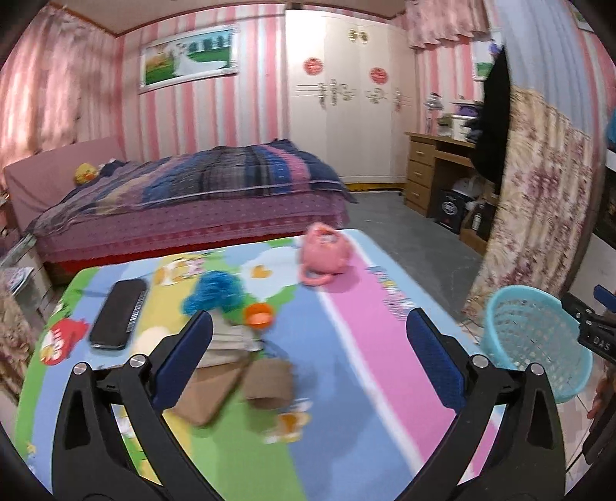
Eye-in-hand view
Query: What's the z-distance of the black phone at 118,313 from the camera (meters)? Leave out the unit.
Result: 0.274
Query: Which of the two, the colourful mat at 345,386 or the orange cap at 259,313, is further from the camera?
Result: orange cap
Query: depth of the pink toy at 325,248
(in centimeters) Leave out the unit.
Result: 36.5
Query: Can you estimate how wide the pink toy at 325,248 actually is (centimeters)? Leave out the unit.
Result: 8.2
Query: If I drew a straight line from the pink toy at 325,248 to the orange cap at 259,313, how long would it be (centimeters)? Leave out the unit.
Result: 14.0
